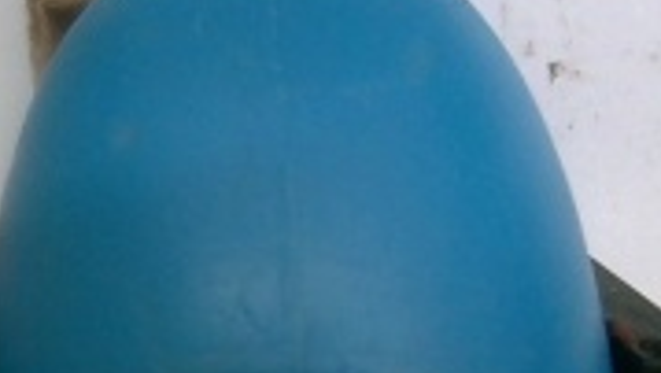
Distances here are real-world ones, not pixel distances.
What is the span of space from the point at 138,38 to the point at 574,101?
0.31m

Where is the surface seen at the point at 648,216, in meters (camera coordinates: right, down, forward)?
(0.133, 0.013, 0.375)

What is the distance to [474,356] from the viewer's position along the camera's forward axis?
0.241 ft

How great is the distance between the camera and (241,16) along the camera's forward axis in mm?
84

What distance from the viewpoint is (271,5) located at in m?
0.09

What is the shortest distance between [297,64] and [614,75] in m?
0.31

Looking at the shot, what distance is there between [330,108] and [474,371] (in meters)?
0.03

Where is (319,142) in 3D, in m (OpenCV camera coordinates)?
(-0.001, -0.004, 0.077)

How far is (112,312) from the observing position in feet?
0.23

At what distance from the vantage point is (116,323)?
2.73 inches

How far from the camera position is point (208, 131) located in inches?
3.00

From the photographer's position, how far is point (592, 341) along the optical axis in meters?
0.08

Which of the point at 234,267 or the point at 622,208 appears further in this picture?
the point at 622,208

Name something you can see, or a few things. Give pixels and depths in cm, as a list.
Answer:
- bottle (286, 238): 7.2 cm

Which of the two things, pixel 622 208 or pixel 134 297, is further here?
pixel 622 208

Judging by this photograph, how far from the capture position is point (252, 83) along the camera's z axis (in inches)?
3.11

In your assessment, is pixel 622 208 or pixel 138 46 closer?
pixel 138 46
